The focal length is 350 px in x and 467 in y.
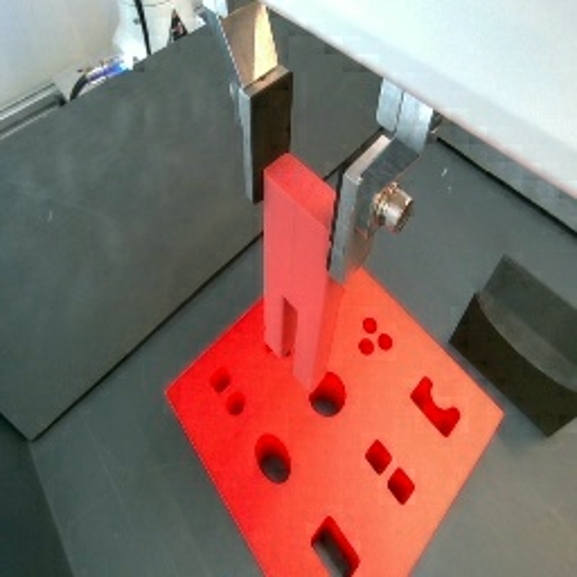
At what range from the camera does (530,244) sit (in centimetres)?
48.1

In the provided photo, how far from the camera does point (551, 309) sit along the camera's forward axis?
399 mm

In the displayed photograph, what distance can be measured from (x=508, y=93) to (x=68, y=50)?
0.881 metres

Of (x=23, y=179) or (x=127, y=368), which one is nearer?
(x=23, y=179)

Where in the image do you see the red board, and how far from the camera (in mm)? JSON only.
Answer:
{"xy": [314, 496], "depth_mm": 297}

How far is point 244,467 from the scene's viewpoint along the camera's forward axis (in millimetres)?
309

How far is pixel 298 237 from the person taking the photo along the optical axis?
0.150 metres

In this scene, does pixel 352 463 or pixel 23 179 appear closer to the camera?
pixel 352 463

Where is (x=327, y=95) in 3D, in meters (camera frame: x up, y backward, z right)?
(0.218, -0.523, 0.069)

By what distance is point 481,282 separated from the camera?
1.481 ft

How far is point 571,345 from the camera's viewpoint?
0.388 m

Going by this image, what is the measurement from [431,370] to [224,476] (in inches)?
8.29

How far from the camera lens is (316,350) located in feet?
0.600

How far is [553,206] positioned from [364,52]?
0.555 m

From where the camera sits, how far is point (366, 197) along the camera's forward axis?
0.113 m

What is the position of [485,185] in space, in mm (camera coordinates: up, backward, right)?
(119, -527, 307)

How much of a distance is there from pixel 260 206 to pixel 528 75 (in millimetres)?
430

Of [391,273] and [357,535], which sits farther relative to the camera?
[391,273]
